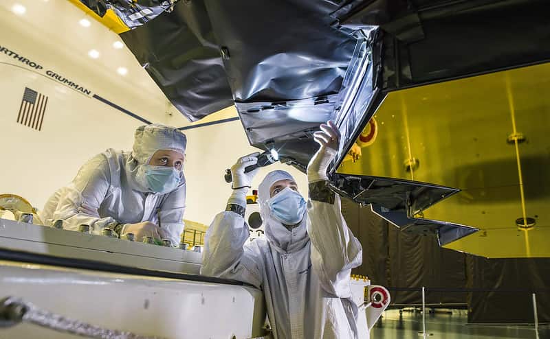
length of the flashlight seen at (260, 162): 0.18 meters
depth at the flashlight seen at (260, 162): 1.53 meters
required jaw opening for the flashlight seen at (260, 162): 0.03 meters
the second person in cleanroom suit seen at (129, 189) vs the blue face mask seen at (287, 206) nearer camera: the blue face mask
